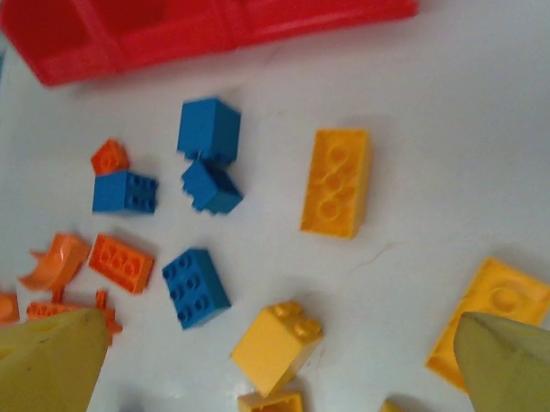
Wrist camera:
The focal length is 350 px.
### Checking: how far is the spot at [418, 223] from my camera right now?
20.0 centimeters

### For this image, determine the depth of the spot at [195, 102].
25.3 centimeters

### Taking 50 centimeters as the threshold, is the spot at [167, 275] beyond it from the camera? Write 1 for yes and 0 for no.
0

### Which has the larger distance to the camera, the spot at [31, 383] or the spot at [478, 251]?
the spot at [478, 251]

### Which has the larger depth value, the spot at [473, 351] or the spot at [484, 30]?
the spot at [484, 30]

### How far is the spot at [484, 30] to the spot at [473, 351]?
19.0 centimeters

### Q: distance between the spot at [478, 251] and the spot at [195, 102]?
20.3 centimeters

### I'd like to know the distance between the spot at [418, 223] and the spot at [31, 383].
18.6 centimeters

